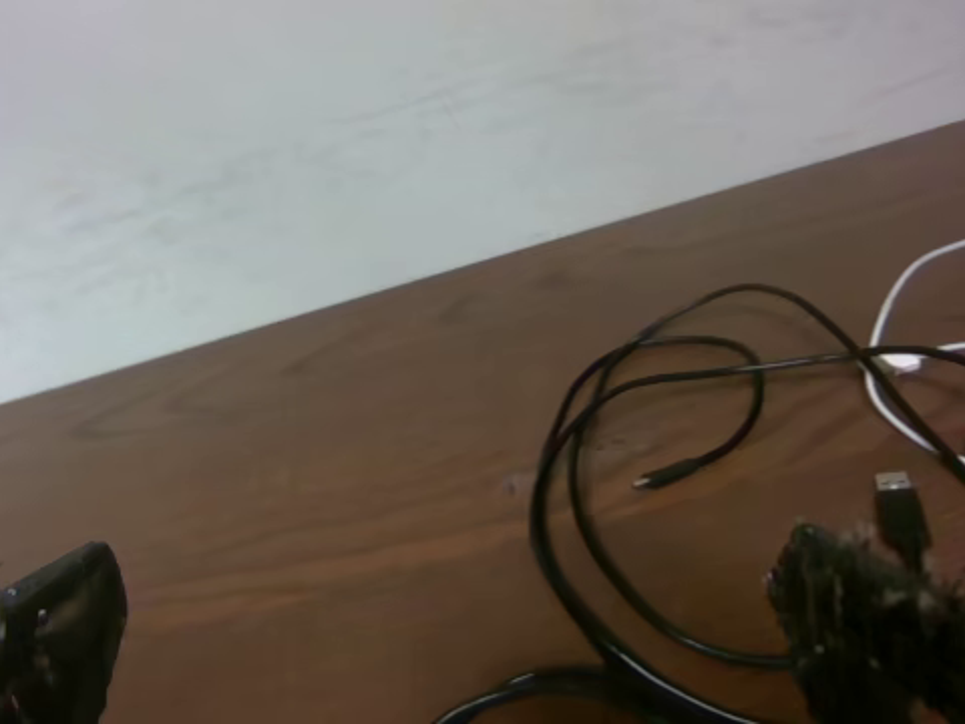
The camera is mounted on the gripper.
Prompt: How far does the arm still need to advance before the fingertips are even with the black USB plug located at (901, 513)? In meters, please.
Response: around 0.145 m

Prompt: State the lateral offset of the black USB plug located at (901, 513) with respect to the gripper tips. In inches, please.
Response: 7.6 in to the right

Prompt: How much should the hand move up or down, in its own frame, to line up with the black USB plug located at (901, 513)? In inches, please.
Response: 3.8 in down

